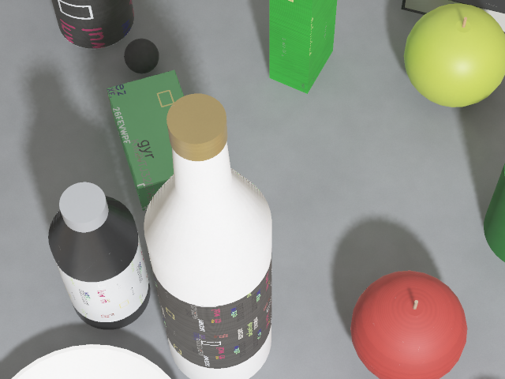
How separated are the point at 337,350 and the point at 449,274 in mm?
107

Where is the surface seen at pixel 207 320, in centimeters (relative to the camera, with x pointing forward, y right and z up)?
(68.3, -2.8, -8.2)

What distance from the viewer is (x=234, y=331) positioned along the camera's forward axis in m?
0.705

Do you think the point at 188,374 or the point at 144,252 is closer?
the point at 188,374

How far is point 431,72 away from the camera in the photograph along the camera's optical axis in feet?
2.814

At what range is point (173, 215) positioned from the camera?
611 mm

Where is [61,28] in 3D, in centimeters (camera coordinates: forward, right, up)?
(93.6, -16.3, 13.7)

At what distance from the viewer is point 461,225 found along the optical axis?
2.806 feet

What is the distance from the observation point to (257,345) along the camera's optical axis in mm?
755

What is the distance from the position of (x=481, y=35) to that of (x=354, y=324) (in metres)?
0.254

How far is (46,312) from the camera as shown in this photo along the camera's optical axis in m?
0.825

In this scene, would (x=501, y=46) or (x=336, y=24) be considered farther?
(x=336, y=24)

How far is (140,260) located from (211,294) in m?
0.134

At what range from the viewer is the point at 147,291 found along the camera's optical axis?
814 mm

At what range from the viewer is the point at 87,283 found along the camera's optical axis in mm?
744

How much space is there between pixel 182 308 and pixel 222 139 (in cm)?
16.0
